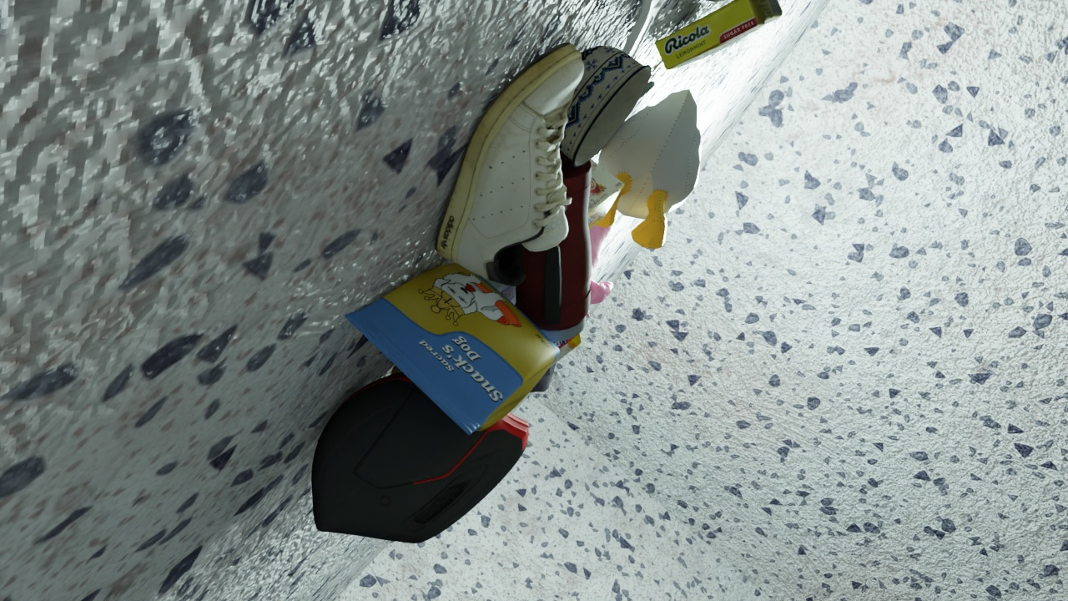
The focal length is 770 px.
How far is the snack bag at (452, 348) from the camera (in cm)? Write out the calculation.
Opposite edges: (401, 284), (521, 400)
True span across the view ≈ 16.5 cm
Span in the image = √((521 - 401)² + (400 - 284)²) = 167 px
Distance = focal length · true span / span in the image = 770 · 16.5 / 167 = 76.1 cm
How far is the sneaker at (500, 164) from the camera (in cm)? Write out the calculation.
Opposite edges: (569, 44), (487, 279)
True span across the view ≈ 21.6 cm
Span in the image = √((569 - 487)² + (279 - 44)²) = 249 px
Distance = focal length · true span / span in the image = 770 · 21.6 / 249 = 66.8 cm
